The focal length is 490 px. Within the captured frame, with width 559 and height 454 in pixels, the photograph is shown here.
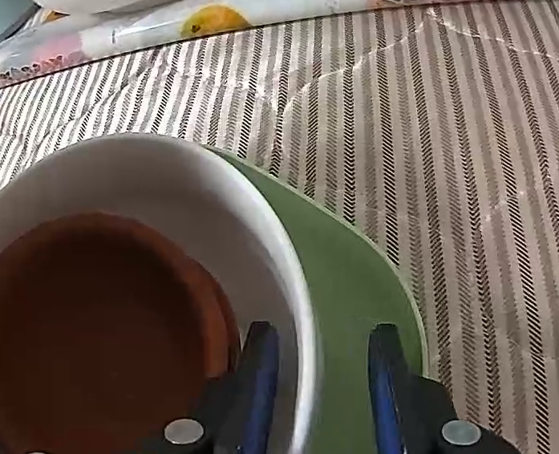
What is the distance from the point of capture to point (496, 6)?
218 millimetres

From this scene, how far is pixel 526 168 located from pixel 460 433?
0.438 ft

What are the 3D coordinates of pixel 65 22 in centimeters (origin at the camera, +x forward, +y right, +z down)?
(28.2, -14.3, -13.1)

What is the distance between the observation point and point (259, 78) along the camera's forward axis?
232 mm

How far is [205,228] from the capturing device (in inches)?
5.34

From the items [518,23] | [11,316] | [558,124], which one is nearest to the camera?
[11,316]

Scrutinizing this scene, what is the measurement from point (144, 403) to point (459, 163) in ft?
0.47

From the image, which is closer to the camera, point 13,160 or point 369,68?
point 369,68

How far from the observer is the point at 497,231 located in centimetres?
16.6

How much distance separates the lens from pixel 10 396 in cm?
11.1

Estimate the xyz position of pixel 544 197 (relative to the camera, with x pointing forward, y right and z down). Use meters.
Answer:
(0.167, 0.099, -0.011)

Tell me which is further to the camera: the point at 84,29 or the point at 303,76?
the point at 84,29

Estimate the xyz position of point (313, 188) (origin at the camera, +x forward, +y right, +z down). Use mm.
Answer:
(195, 14, -15)

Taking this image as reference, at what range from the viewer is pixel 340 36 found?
232 millimetres

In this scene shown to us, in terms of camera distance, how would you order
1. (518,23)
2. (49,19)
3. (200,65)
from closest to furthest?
(518,23) < (200,65) < (49,19)

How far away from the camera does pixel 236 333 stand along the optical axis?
0.12 m

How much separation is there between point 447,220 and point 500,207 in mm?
21

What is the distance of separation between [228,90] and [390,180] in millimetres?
95

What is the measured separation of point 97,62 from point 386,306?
23.9 cm

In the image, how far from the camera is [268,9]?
0.771 ft

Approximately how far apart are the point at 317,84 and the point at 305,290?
147mm

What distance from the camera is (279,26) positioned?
9.70 inches

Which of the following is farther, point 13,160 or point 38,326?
point 13,160
